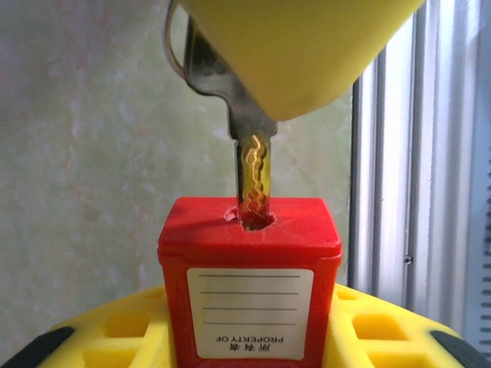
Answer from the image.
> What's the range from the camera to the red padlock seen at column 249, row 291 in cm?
Looks like 6.4 centimeters.
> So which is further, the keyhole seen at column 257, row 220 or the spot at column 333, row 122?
That's the spot at column 333, row 122.
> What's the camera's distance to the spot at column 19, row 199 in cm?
It's 30.2 centimeters away.
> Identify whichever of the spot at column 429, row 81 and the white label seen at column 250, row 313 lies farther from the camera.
The spot at column 429, row 81, I'd say.
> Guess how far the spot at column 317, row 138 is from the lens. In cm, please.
I'd say 25.9 centimeters.
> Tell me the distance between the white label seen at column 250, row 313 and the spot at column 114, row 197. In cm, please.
25.5 centimeters or so.
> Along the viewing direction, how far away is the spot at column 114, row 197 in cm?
I'd say 28.8 centimeters.
